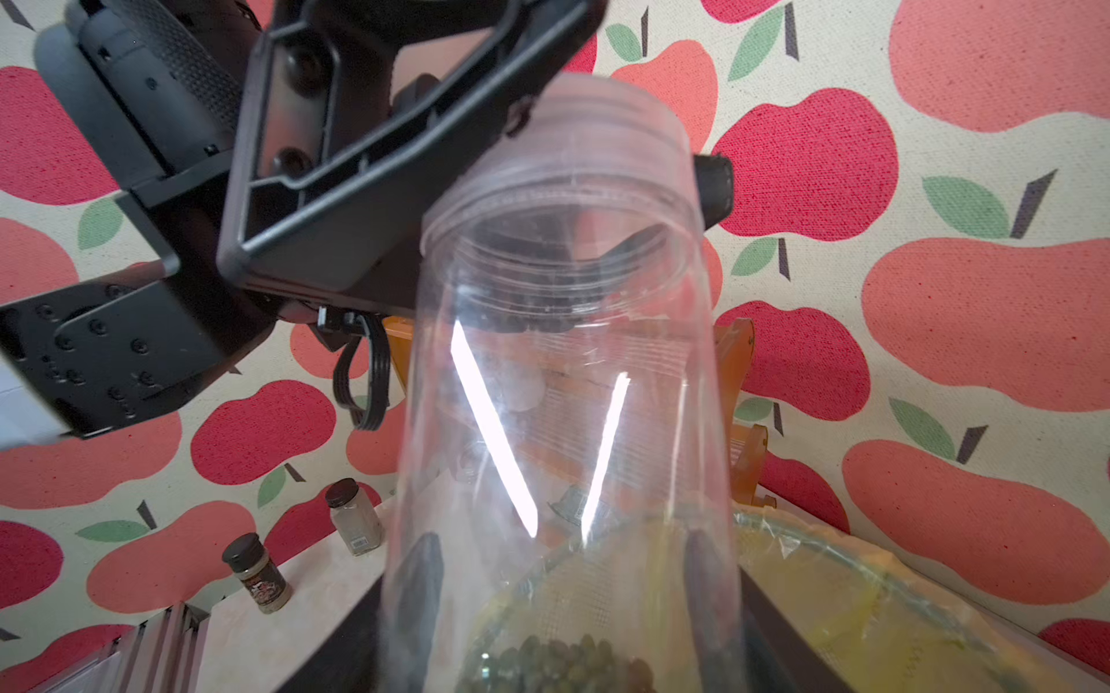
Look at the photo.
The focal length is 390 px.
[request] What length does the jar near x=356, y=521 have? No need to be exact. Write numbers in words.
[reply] Eleven centimetres
